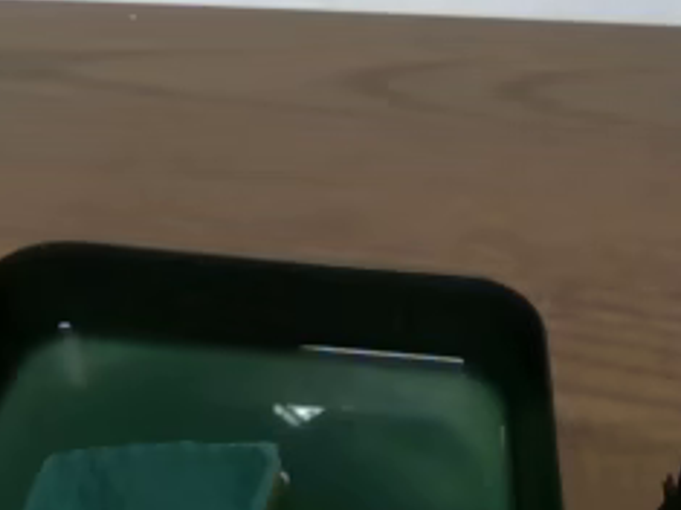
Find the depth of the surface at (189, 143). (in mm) 467 mm
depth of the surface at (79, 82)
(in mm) 517 mm
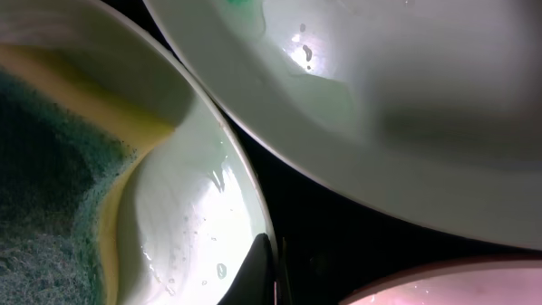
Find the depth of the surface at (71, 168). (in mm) 84 mm
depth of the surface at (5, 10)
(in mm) 92 mm
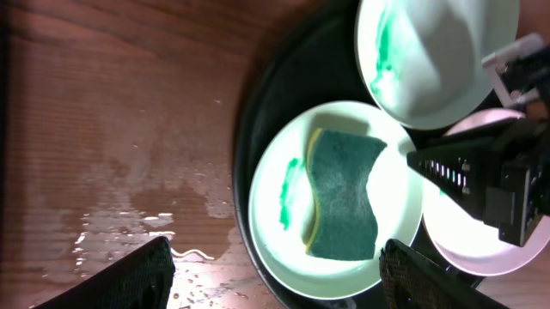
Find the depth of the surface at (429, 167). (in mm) 248 mm
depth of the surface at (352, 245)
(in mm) 249 mm
